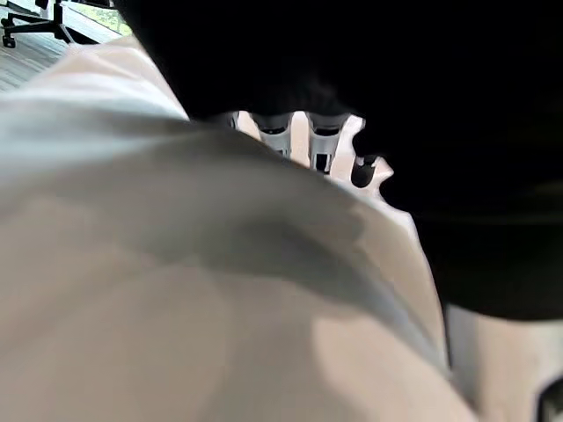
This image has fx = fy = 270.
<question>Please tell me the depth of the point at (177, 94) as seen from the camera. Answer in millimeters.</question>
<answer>89 millimeters.</answer>
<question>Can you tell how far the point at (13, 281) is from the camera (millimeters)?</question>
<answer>67 millimeters.</answer>
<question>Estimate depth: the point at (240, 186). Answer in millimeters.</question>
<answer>94 millimeters.</answer>
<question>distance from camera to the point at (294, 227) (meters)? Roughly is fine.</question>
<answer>0.09 meters.</answer>
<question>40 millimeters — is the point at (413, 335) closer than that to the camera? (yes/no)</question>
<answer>No.</answer>
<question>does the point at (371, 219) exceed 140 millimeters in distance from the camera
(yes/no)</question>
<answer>No.</answer>
